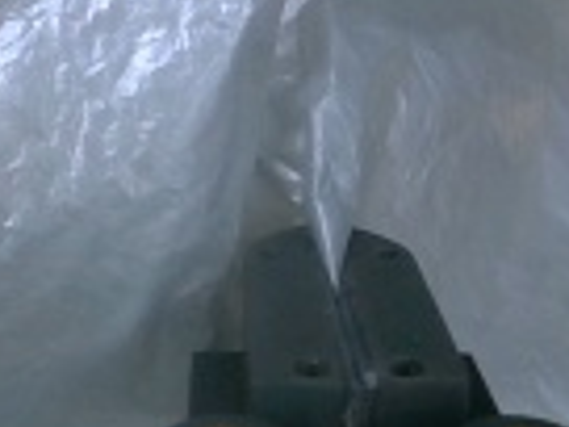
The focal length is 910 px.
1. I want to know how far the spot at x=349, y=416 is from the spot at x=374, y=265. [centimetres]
Roughly 2.7 centimetres.
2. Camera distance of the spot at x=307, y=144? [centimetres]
Estimated at 12.1 centimetres.
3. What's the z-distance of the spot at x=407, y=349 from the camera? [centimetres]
8.5 centimetres from the camera.
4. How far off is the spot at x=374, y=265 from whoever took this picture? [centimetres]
Estimated at 10.5 centimetres.
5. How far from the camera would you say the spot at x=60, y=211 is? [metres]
That's 0.106 metres.
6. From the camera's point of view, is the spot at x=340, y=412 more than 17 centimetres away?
no
